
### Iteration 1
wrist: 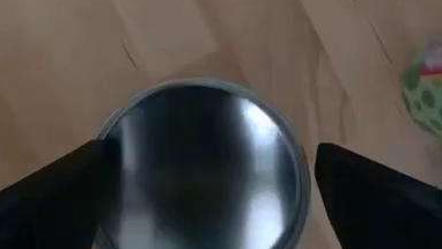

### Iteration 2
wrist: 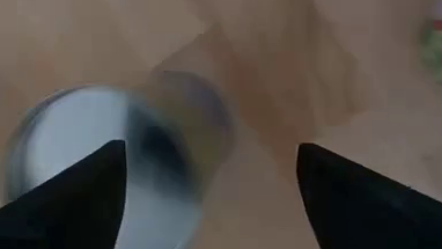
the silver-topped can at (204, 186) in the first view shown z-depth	11.2 cm
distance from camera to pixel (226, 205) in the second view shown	21.3 cm
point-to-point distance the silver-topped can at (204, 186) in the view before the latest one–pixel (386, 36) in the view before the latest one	15.5 cm
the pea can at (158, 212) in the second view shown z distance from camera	11.7 cm
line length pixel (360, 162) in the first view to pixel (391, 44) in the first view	14.3 cm
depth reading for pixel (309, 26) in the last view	19.0 cm
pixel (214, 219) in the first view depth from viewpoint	11.3 cm
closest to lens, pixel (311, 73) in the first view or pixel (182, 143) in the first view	Pixel (182, 143) in the first view
